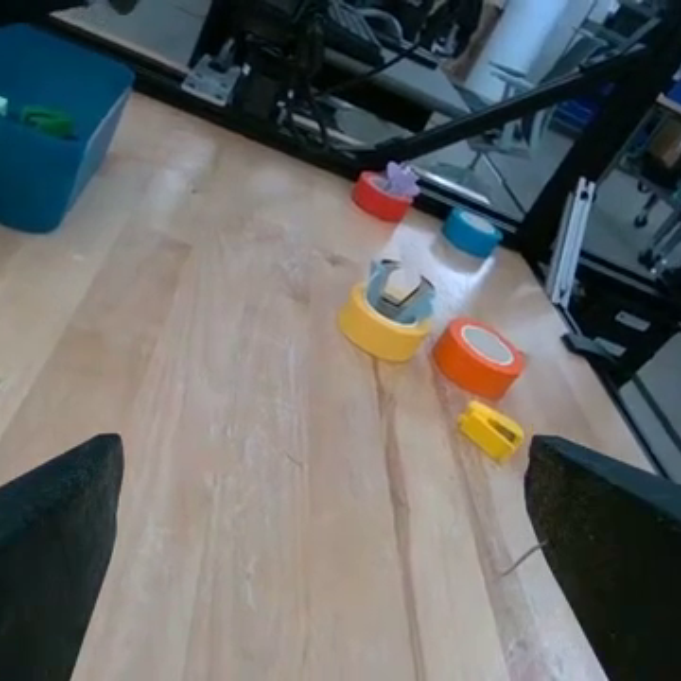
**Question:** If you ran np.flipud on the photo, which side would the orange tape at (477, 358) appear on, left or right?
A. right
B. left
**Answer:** A. right

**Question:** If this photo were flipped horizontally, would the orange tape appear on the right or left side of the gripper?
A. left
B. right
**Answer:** A. left

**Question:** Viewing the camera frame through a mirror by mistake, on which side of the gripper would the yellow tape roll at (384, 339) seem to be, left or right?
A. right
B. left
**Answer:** B. left

